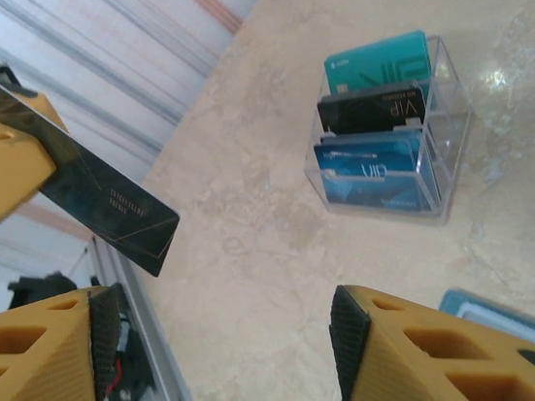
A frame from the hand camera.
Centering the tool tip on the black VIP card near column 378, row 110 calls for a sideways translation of 0.114 m right.
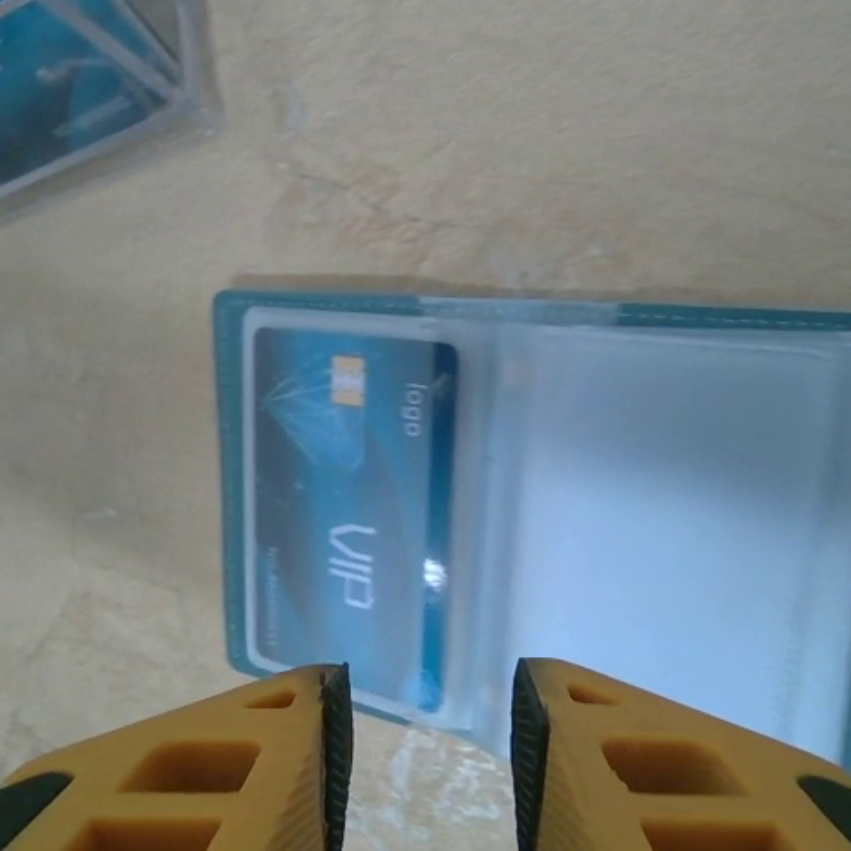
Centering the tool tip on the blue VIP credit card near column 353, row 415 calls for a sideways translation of 0.019 m left.
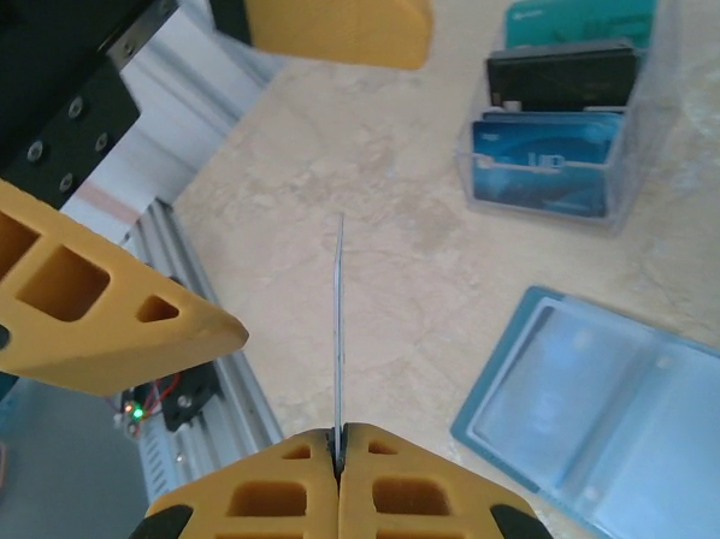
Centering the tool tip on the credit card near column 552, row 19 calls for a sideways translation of 0.128 m right.
